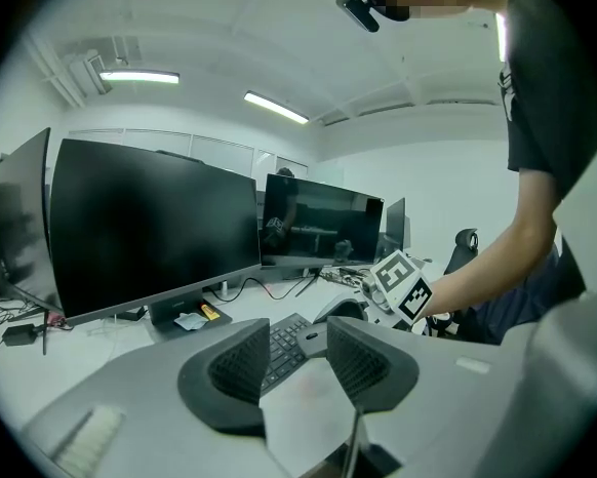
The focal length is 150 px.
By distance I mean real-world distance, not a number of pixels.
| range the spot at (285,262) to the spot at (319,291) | 8.1 in |
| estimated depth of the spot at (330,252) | 27.7 in |
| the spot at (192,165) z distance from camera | 12.8 in |
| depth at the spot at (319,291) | 26.0 in |
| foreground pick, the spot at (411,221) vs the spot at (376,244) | the spot at (376,244) |
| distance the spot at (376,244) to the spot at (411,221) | 79.3 in |
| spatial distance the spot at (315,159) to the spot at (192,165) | 153.0 in |
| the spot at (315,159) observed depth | 144.7 in |
